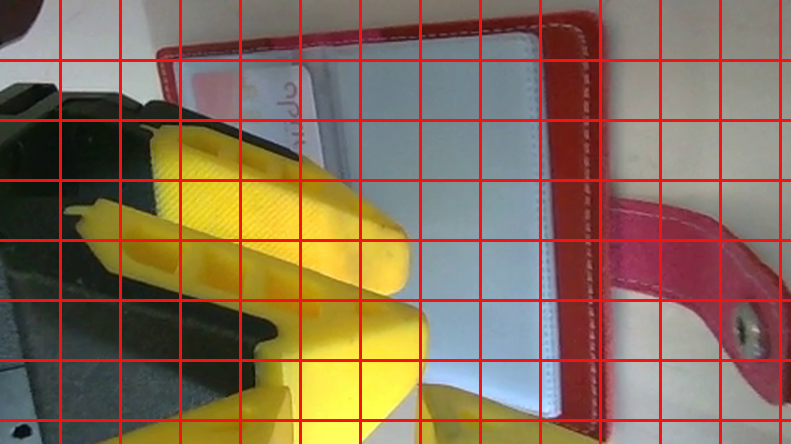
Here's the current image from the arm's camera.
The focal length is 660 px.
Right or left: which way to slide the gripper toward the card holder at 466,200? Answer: right
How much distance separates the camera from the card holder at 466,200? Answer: about 16.2 cm
